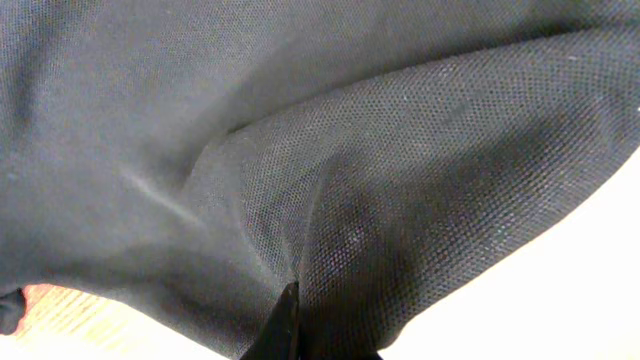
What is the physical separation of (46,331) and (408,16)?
31.7cm

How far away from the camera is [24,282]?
0.203 metres

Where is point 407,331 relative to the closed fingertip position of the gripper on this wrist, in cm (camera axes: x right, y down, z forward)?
(4.6, 4.3, 6.9)

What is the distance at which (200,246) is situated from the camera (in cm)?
17.5

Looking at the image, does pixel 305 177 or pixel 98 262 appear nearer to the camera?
pixel 305 177

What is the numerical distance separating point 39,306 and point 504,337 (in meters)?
0.301

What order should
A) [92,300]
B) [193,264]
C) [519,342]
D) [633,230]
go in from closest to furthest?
1. [633,230]
2. [519,342]
3. [193,264]
4. [92,300]

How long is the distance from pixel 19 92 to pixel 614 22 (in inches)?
9.88

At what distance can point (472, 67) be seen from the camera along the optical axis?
0.333ft

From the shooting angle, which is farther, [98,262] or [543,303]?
[98,262]

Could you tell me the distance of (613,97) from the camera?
0.090 m

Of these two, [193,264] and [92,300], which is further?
[92,300]

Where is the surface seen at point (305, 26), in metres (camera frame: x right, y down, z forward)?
(-0.005, -0.061, 0.129)

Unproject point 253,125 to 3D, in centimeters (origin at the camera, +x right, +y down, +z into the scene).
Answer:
(-2.8, -2.4, 14.5)

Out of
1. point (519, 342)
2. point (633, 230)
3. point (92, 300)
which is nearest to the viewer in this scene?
point (633, 230)

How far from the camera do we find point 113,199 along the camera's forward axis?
7.18 inches

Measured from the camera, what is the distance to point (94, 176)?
18.0cm

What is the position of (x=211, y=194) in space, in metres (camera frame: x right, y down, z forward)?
(-0.050, 0.007, 0.156)

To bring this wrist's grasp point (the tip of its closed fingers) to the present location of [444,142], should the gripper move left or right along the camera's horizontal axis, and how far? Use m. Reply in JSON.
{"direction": "right", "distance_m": 0.041}

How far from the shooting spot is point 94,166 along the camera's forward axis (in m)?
0.178

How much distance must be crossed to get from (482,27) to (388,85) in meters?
0.040

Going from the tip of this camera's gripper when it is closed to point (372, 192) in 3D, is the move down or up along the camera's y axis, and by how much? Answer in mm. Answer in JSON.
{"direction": "up", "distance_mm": 30}

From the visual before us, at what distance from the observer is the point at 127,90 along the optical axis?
0.515ft

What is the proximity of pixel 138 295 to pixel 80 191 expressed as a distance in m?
0.070

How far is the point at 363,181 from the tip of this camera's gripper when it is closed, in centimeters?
4.1

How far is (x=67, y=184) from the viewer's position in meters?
0.183

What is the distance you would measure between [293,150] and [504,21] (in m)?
0.088
